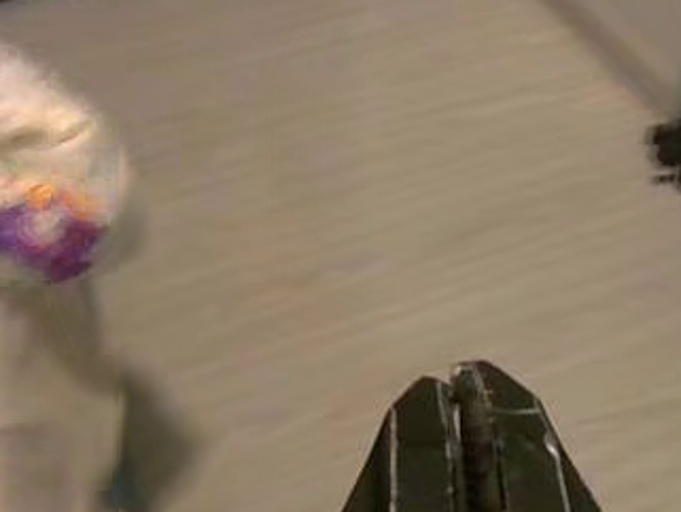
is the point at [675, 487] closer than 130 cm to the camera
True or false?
true
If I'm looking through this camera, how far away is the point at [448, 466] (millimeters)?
84 mm.
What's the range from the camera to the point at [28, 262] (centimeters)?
About 67.4 cm.
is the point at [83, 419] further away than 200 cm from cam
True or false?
false
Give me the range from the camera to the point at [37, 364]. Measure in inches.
I'd say 26.7 in.
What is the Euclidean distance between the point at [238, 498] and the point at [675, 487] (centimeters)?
Around 49.1 cm.
